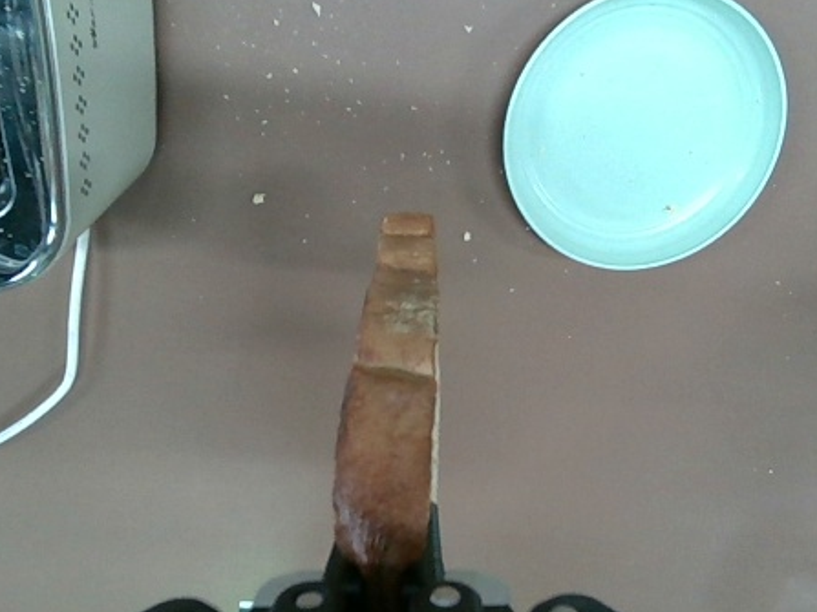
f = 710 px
width of the mint-green plate in scene ... 200 mm
the mint-green plate z distance from camera ... 497 mm
